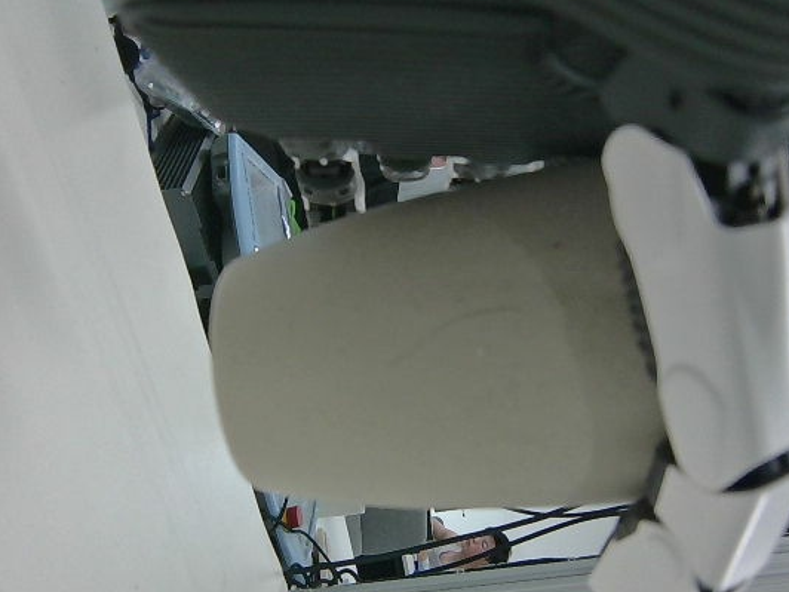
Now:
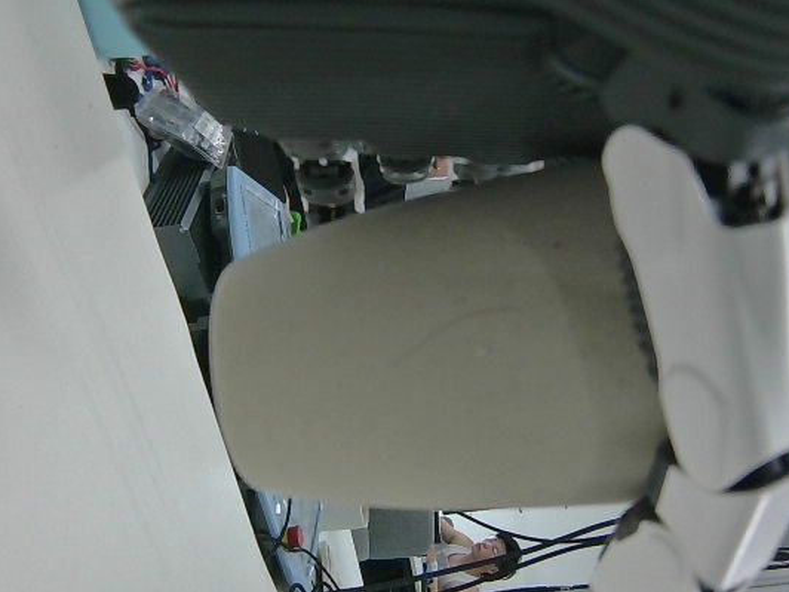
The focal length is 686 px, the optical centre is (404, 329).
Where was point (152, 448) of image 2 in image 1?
[158, 402]
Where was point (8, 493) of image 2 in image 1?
[17, 424]
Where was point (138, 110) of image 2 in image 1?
[138, 76]
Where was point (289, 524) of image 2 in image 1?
[288, 504]
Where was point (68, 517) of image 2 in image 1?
[77, 458]
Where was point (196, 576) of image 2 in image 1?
[202, 538]
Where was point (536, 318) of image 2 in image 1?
moved
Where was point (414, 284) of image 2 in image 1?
moved
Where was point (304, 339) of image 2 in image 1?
moved
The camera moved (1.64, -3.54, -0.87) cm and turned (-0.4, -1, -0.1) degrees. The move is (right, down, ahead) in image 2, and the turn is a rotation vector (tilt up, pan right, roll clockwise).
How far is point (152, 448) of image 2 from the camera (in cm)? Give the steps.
Match in image 1: (158, 402)
Lens distortion: small
With the camera's turn undone = (158, 402) rotated by (0.4, 1, 0.1) degrees = (171, 396)
Disparity in y = 396 − 448 = -52 px
Pixels from centre = 396 − 329 = 67 px
Depth = (focal length × move down − pixels from centre × move ahead) / disparity = (686 × (-3.54) − 67 × (-0.87)) / (-52) = (-2428.44 − (-58.29)) / (-52) = -2370.15 / (-52) = 45.6 cm
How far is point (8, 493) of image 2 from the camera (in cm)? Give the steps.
Match in image 1: (17, 424)
Lens distortion: small
With the camera's turn undone = (17, 424) rotated by (0.4, 1, 0.1) degrees = (33, 418)
Disparity in y = 418 − 493 = -75 px
Pixels from centre = 418 − 329 = 89 px
Depth = (focal length × move down − pixels from centre × move ahead) / disparity = (686 × (-3.54) − 89 × (-0.87)) / (-75) = (-2428.44 − (-77.43)) / (-75) = -2351.01 / (-75) = 31.3 cm
